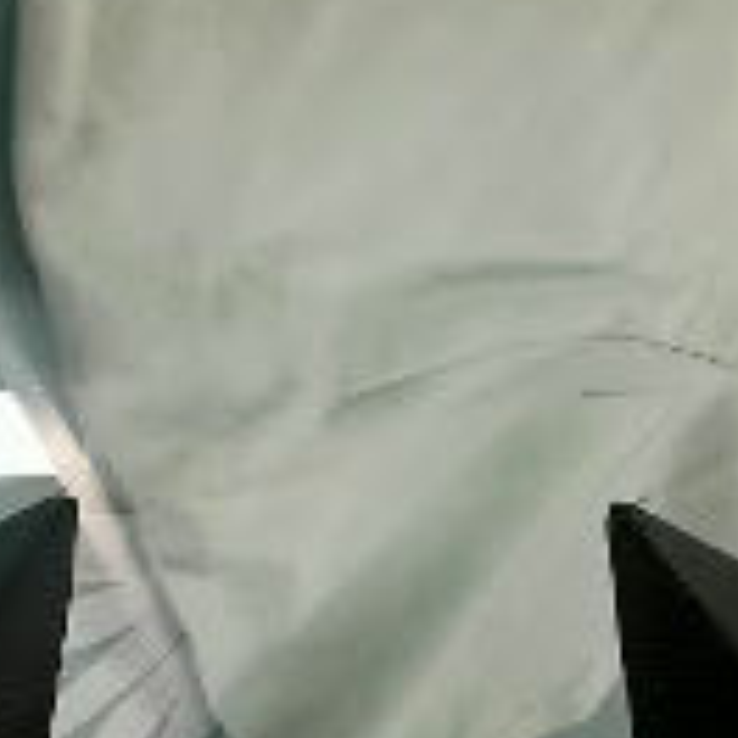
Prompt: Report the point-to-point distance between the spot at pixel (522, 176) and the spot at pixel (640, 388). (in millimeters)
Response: 91 mm

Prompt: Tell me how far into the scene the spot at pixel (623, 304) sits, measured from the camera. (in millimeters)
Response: 301 mm

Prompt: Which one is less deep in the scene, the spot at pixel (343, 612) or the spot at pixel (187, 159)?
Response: the spot at pixel (187, 159)

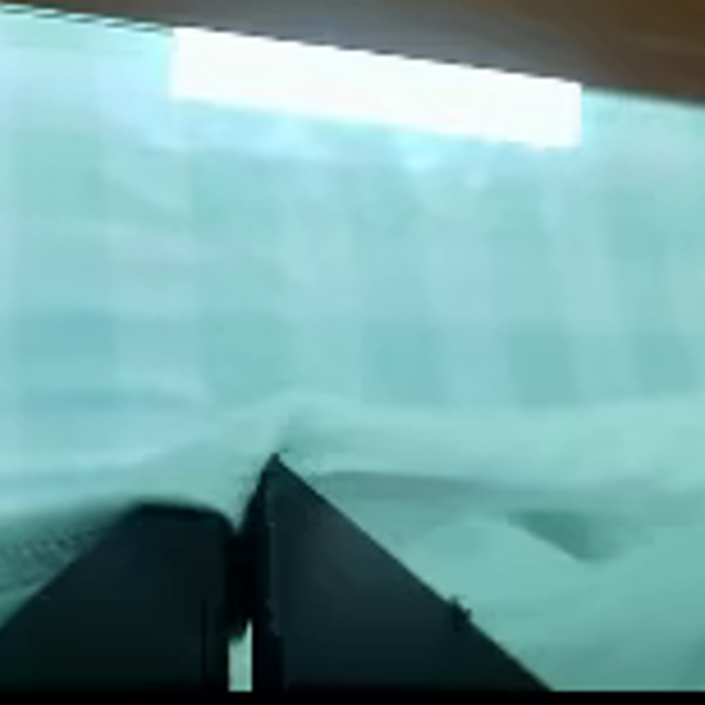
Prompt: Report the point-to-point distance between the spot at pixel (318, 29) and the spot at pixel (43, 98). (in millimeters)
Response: 149 mm

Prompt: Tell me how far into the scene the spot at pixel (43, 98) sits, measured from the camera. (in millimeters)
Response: 445 mm

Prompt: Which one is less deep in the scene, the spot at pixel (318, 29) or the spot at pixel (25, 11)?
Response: the spot at pixel (25, 11)

